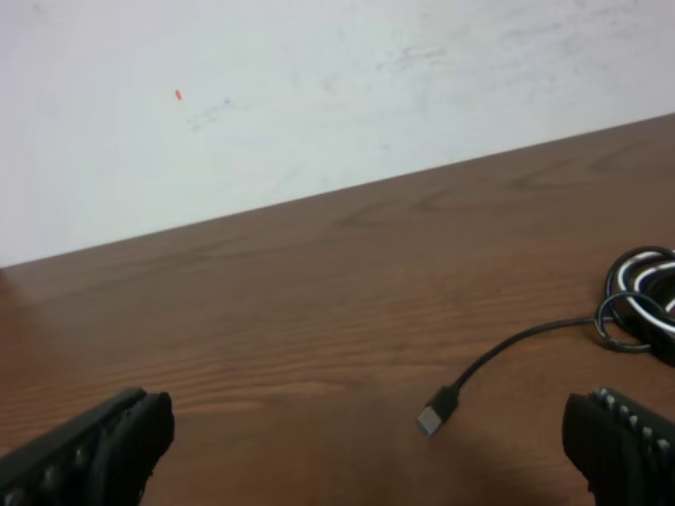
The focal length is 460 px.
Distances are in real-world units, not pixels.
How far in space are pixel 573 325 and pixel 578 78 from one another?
0.372 m

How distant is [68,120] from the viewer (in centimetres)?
57.7

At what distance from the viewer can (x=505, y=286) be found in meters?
0.366

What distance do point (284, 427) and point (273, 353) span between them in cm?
7.7

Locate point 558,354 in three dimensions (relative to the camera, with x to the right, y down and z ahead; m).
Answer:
(0.148, 0.068, 0.293)

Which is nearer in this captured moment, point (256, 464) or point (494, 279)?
point (256, 464)

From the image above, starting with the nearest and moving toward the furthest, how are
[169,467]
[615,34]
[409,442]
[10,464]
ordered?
[10,464], [409,442], [169,467], [615,34]

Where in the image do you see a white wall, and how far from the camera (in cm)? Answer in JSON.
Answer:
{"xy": [338, 85], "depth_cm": 54.6}

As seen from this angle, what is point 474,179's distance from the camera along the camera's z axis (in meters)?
0.540

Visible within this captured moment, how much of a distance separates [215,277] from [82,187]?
262 millimetres

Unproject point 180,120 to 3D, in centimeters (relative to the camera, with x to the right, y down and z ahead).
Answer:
(-19.1, -16.3, 57.4)

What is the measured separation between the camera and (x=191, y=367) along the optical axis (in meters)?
0.384

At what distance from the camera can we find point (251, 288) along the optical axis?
1.524ft

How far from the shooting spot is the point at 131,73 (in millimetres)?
547

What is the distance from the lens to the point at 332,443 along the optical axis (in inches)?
11.26

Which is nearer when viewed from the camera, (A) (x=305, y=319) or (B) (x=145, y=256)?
(A) (x=305, y=319)

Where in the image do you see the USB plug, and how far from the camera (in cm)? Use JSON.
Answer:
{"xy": [436, 413], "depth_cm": 27.6}

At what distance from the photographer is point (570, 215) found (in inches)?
16.75

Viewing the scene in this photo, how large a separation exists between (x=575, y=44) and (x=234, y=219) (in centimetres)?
47.6
